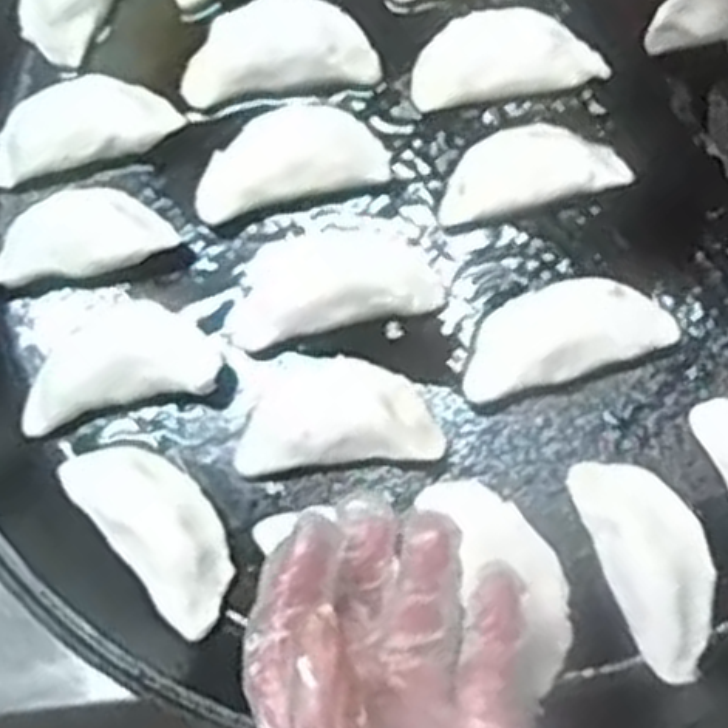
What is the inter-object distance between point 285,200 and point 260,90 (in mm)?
63

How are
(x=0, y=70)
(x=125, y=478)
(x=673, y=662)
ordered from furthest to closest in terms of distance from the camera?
(x=0, y=70) > (x=125, y=478) > (x=673, y=662)

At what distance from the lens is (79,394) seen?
22.47 inches

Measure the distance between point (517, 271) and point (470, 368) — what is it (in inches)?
2.10

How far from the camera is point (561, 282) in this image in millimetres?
565

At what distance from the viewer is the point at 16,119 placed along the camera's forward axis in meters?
0.607

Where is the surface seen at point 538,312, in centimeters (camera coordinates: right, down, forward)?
(8.3, -2.4, 56.4)

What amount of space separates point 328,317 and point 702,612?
211mm

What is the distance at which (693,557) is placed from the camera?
516 millimetres

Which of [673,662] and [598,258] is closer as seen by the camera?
[673,662]

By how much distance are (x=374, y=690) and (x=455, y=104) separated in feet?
0.952

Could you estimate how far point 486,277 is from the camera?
57.6 cm

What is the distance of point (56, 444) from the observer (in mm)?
568

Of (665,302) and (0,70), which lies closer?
(665,302)

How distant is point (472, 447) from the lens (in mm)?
554

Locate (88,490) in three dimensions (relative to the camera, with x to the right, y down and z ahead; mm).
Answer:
(-121, 55, 561)

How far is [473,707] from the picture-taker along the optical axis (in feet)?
1.314

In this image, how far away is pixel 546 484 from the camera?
0.553m

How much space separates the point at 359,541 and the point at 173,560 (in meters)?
0.155

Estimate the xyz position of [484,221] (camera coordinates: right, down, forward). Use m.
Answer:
(0.058, -0.068, 0.571)

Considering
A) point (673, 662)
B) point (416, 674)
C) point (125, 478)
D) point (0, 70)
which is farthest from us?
point (0, 70)

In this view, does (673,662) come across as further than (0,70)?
No

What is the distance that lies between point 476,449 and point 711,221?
15.9 centimetres
